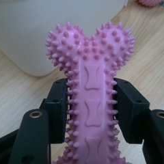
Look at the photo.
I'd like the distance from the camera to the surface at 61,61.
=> 0.084 meters.
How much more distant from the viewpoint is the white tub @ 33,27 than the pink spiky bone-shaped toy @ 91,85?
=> 0.068 meters.
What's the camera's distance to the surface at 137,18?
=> 0.313 meters.
